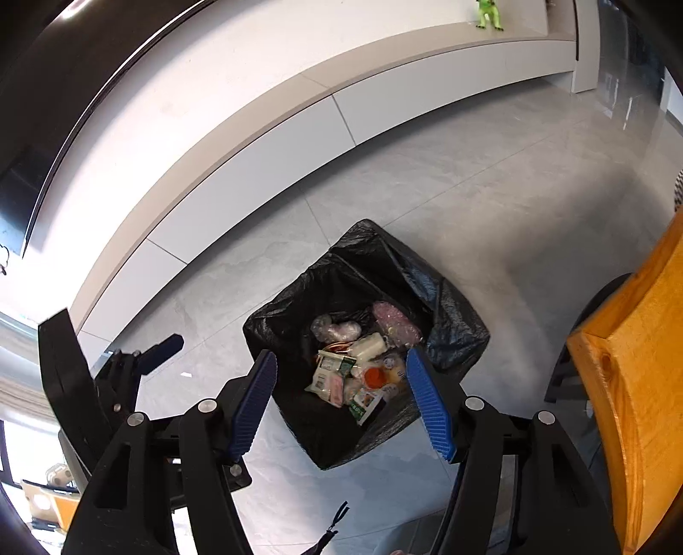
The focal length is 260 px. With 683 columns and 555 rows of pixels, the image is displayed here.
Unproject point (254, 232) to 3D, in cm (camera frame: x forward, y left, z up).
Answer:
(93.5, 32.8, 20.6)

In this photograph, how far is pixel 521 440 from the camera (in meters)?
0.06

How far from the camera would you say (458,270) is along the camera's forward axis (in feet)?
2.01

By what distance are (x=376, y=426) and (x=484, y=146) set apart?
0.91 meters

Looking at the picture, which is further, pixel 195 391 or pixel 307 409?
pixel 195 391

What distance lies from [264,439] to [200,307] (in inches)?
21.84

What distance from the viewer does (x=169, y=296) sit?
3.333ft

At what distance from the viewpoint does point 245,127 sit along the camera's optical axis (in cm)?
57.4

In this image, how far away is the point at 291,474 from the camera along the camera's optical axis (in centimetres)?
56.0

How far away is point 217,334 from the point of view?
2.703ft

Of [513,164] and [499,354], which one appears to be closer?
[499,354]

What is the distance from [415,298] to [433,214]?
313mm

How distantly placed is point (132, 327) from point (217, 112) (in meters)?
1.16

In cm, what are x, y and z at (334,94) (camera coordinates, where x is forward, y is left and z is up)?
(51.9, 1.7, 47.7)

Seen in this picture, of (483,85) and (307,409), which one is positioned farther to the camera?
(483,85)

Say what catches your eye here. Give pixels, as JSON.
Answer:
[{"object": "orange wooden table", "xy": [631, 384]}]

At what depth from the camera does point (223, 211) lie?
67.6cm

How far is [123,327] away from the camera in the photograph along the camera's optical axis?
824mm
